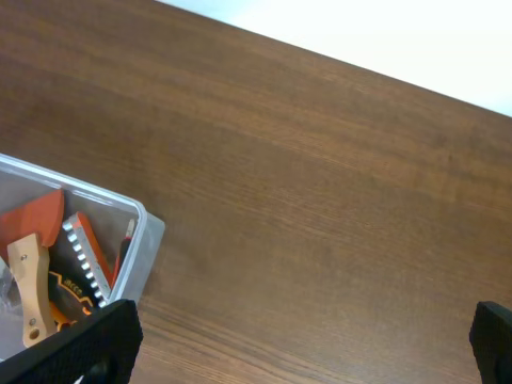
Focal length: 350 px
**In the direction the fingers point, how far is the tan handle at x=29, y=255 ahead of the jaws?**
0.247 m.

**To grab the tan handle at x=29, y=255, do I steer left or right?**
Left.

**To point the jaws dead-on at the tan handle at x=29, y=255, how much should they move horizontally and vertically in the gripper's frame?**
0.309 m to the left and 0.155 m down.

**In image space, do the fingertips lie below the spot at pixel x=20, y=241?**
Yes.

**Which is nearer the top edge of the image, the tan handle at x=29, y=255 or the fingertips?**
The tan handle at x=29, y=255.

